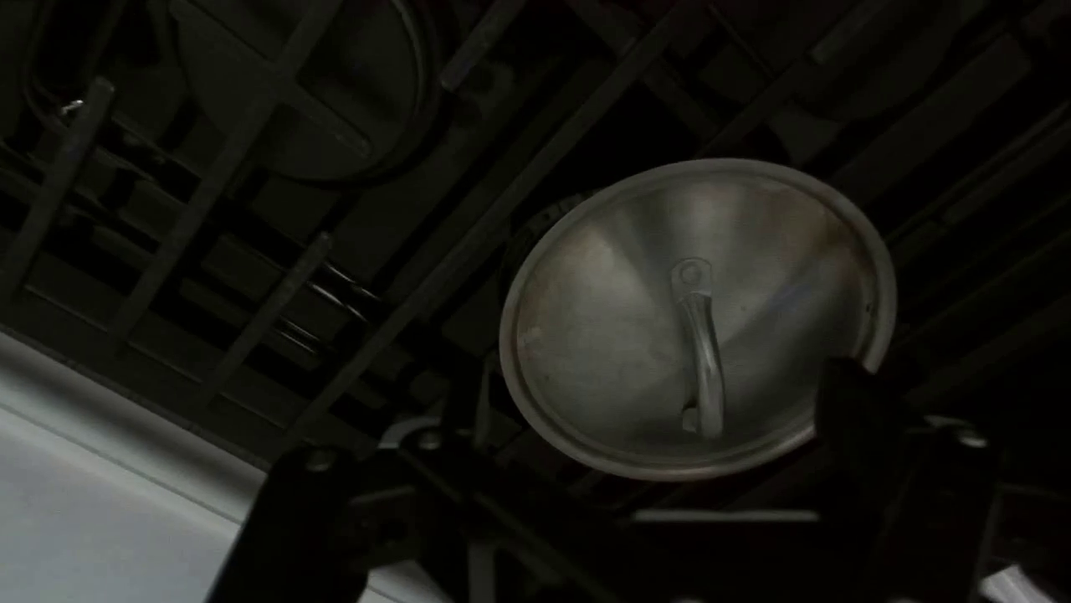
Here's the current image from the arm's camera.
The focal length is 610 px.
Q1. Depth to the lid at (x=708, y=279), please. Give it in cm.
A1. Depth: 28.4 cm.

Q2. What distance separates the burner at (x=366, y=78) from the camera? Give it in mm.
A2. 266 mm.

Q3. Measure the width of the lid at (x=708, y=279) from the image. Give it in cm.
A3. Maybe 18.5 cm.

